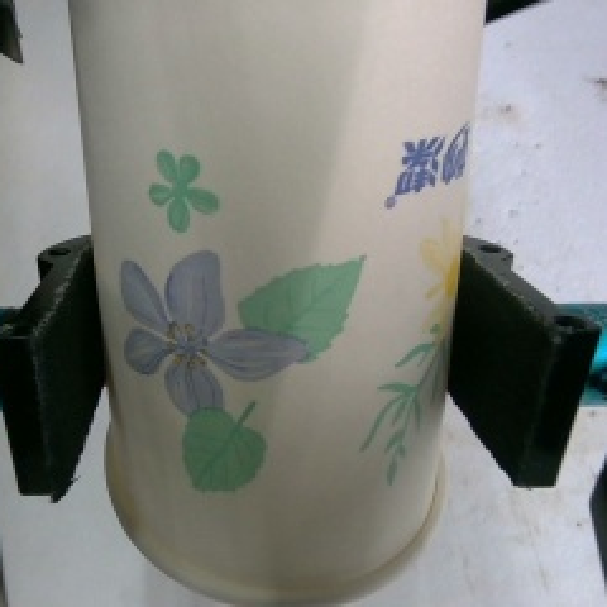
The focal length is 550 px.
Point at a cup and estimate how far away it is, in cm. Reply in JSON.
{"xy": [279, 110], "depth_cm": 6.8}
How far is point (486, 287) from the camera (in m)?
0.092
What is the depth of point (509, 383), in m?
0.084
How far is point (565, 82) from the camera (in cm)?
23.8
